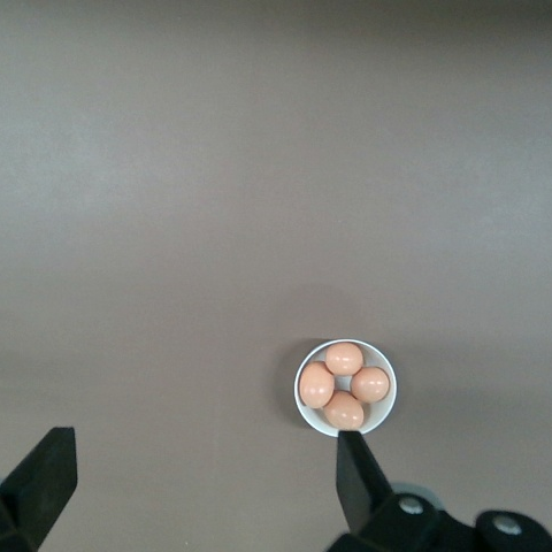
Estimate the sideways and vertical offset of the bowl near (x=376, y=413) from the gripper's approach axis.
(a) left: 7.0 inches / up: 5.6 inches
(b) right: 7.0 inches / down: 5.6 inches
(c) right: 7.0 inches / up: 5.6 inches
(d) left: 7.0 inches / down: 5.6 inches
b
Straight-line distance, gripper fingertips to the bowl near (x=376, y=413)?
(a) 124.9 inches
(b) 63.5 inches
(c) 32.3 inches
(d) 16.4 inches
d
